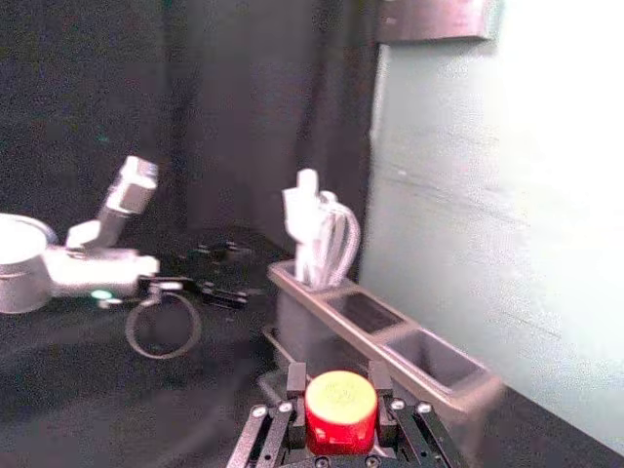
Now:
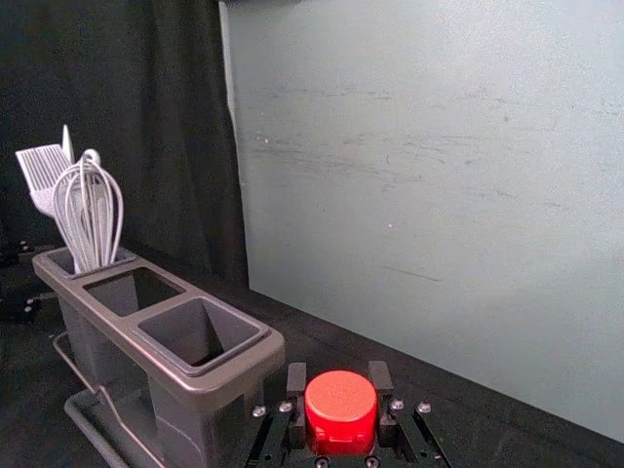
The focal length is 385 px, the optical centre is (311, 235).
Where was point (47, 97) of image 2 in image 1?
[232, 114]
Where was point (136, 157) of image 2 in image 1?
[286, 170]
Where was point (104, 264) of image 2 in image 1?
[328, 283]
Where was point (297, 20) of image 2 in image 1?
[459, 70]
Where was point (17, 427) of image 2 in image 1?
[224, 388]
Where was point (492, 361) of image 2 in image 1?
[610, 434]
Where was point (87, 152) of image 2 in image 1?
[325, 192]
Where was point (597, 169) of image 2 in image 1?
out of view
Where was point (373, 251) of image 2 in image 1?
[494, 295]
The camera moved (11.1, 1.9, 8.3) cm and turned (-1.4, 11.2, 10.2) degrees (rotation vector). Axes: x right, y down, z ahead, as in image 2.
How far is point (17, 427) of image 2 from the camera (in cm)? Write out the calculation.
Match in image 1: (224, 388)
Lens distortion: small
With the camera's turn undone = (224, 388) rotated by (1.4, -11.2, -10.2) degrees = (172, 406)
Shift in x = 172 - 17 = 155 px
Pixels from centre = 172 - 311 = -139 px
Depth = (focal length * move right - pixels from centre * move ahead) / shift = (385 * 11.1 - (-139) * 8.3) / 155 = (4273.5 - (-1153.7)) / 155 = 5427.2 / 155 = 35.0 cm
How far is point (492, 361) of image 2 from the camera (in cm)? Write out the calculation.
Match in image 1: (610, 434)
Lens distortion: small
With the camera's turn undone = (610, 434) rotated by (1.4, -11.2, -10.2) degrees = (527, 357)
Shift in x = 527 - 492 = 35 px
Pixels from centre = 527 - 311 = 216 px
Depth = (focal length * move right - pixels from centre * move ahead) / shift = (385 * 11.1 - 216 * 8.3) / 35 = (4273.5 - 1792.8) / 35 = 2480.7 / 35 = 70.9 cm
